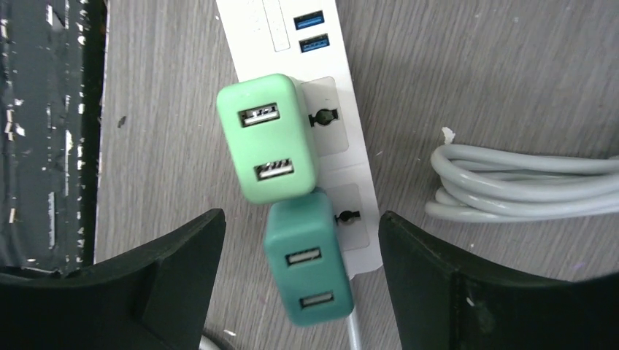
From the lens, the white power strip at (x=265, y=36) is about 13.4 cm away.
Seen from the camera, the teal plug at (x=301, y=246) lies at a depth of 10.8 cm.
